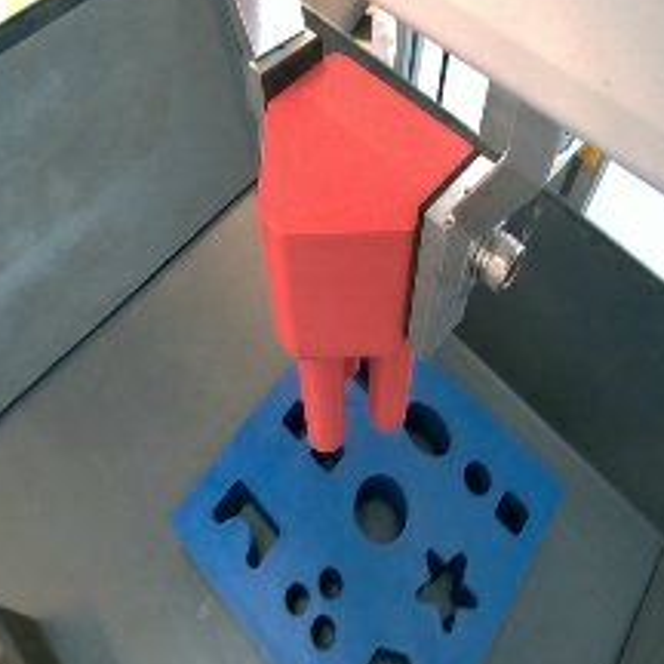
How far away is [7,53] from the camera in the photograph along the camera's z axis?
1.501 feet

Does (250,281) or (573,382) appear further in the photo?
(250,281)

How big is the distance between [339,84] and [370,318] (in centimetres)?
5.2

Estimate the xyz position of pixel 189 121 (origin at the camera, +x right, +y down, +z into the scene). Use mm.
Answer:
(-161, -178, 544)

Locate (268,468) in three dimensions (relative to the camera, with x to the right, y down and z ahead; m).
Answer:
(-0.052, 0.085, 0.395)

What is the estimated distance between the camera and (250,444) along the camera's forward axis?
403mm

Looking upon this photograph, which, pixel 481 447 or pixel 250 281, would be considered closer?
pixel 481 447

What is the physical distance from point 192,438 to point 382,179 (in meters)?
0.386

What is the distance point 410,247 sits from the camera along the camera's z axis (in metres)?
0.112

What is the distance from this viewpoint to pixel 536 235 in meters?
0.400

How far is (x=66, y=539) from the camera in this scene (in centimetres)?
42.0

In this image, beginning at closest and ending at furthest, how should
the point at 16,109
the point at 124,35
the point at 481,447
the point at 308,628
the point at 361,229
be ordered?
1. the point at 361,229
2. the point at 308,628
3. the point at 481,447
4. the point at 16,109
5. the point at 124,35

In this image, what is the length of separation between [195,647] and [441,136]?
378 millimetres

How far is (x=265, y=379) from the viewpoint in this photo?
1.584 feet

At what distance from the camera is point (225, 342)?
49.9 centimetres

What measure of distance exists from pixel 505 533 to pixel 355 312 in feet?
1.001

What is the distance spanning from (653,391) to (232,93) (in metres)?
0.487

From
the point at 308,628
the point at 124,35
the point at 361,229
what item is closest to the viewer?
the point at 361,229

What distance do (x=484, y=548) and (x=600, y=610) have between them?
0.405ft

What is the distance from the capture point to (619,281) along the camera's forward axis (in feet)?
1.196

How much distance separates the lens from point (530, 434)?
0.460 metres

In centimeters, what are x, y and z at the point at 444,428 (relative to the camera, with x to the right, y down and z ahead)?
(9.8, 6.3, 41.6)
